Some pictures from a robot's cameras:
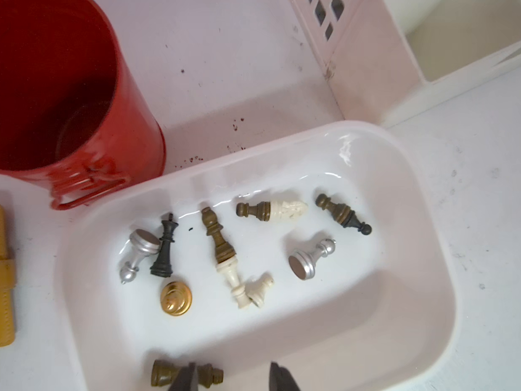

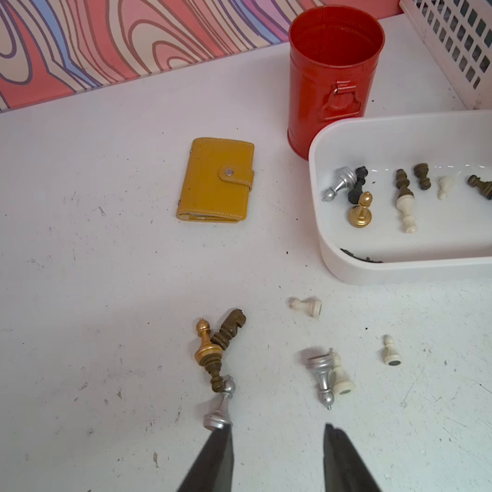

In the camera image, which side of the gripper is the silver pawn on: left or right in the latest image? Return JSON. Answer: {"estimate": "right"}
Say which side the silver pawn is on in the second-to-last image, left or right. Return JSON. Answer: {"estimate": "left"}
